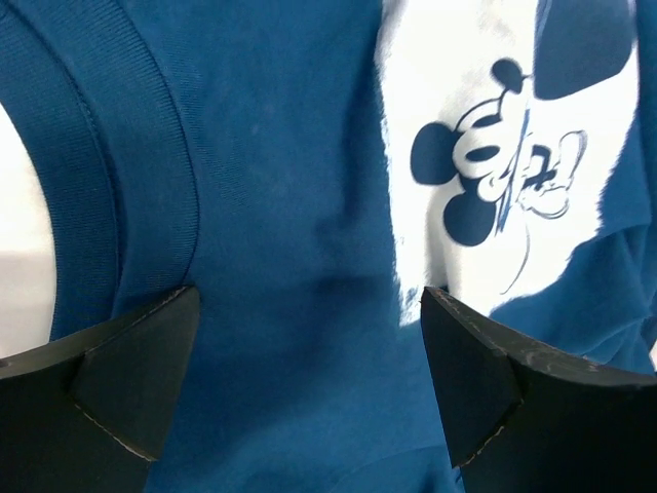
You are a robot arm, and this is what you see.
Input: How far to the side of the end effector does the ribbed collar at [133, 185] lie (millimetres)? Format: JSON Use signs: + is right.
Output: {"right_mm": -52}
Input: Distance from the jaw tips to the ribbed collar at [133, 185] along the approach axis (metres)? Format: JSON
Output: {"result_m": 0.011}
